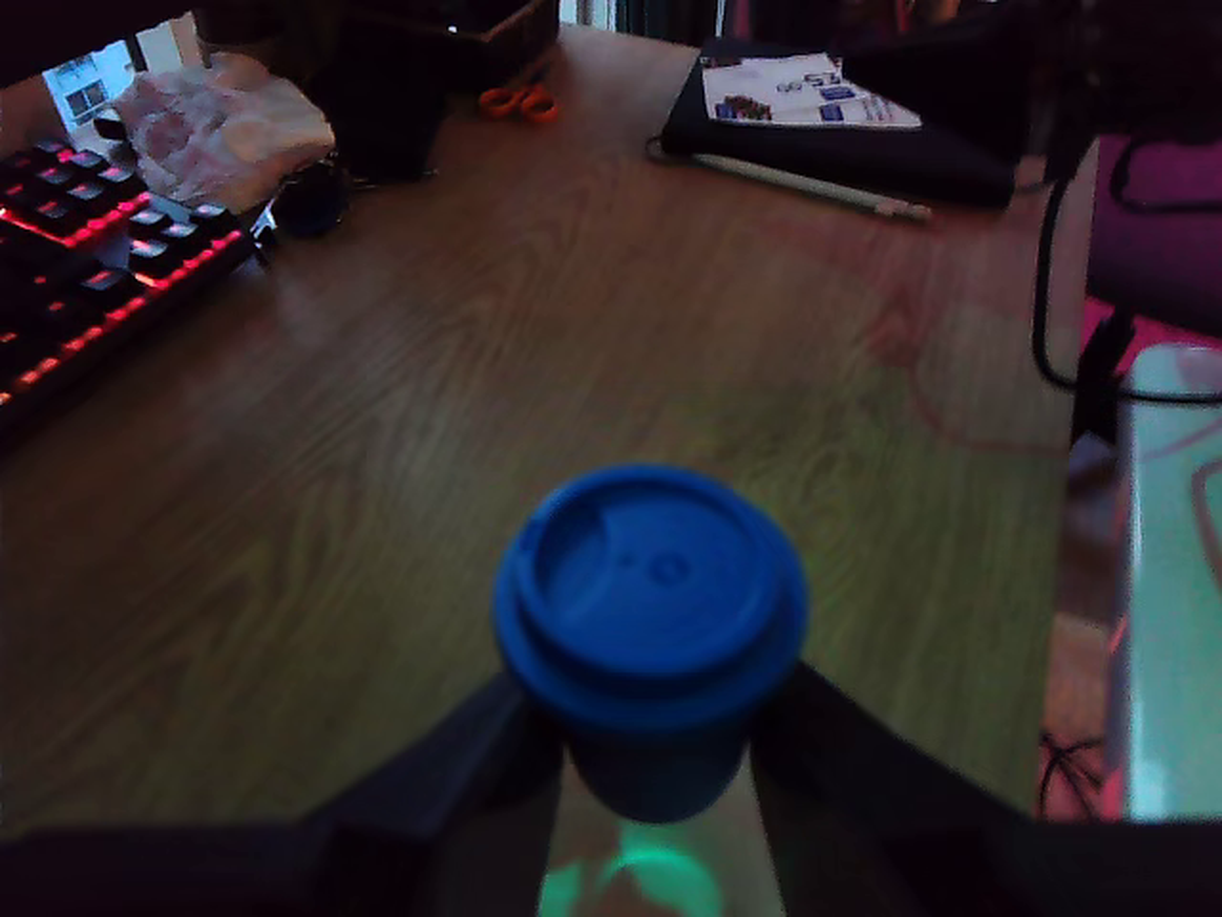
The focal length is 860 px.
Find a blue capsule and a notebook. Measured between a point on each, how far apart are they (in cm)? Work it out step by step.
Blue capsule: pixel (650, 621), depth: about 9.3 cm
Notebook: pixel (821, 106), depth: about 55.1 cm
Gap across the image: about 27.7 cm
Depth gap = 55.1 - 9.3 = 45.8 cm
Total distance = sqrt(gap across the image^2 + depth gap^2) = sqrt(27.7^2 + 45.8^2) = 53.5 cm
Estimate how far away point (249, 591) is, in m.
0.318
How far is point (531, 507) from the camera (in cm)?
34.9
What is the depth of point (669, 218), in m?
0.495
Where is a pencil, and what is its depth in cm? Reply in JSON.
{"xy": [814, 186], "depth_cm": 51.2}
